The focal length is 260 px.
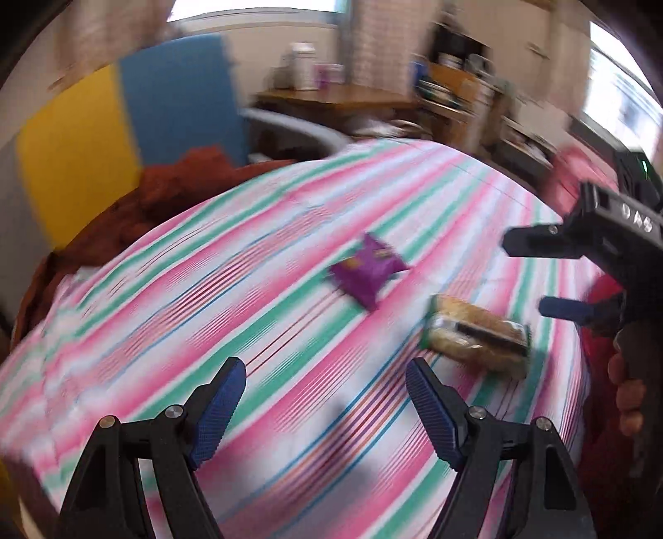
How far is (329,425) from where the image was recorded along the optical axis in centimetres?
15.8

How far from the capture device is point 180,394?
0.163 metres

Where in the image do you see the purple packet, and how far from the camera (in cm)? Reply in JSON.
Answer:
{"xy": [367, 269], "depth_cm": 21.1}

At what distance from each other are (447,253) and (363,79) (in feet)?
4.342

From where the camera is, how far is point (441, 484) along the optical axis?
125 mm

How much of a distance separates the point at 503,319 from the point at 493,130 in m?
2.593

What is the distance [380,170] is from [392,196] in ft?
0.255

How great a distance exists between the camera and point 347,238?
27.2cm

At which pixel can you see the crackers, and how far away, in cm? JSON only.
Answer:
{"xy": [476, 336], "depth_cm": 17.8}

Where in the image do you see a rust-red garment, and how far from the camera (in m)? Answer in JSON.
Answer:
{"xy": [165, 194], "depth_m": 0.333}

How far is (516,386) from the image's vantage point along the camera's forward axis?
0.165 m

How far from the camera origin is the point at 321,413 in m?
0.163

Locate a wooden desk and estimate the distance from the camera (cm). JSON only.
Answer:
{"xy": [339, 96], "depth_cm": 73.3}

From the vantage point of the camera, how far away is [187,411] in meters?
0.072

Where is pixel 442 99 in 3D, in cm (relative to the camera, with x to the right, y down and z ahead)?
(68.8, -112.1, 108.0)

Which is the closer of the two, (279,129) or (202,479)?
(202,479)

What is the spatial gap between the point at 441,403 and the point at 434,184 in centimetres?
37.9

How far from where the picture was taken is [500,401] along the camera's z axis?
6.25 inches

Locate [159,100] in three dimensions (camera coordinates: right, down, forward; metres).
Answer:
(-0.485, -0.551, 0.465)

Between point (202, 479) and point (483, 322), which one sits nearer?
point (202, 479)

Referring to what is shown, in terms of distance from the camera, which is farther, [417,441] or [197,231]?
[197,231]
